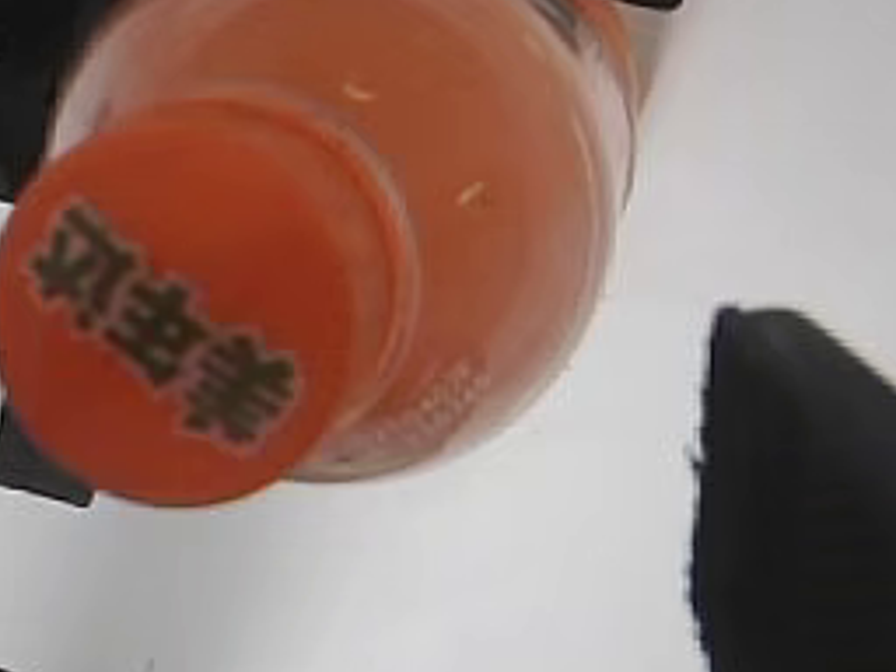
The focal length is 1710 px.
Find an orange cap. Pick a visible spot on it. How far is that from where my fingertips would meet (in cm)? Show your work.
Where the fingertips would meet: at (257, 453), depth ≈ 12.1 cm
Orange cap: at (201, 267), depth ≈ 12.8 cm
Forward = object depth − fingertip depth = 12.8 − 12.1 = 0.7 cm
Right of the fingertips ≈ -0.4 cm
Down from the fingertips ≈ -1.2 cm
Straight-line distance = √(forward² + right² + down²) = √(0.7² + (-0.4)² + (-1.2)²) = 1.4 cm
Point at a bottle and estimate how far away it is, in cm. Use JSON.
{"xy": [309, 239], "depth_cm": 12.8}
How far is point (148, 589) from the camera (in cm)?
39.0
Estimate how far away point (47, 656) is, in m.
0.397
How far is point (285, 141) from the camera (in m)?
0.135
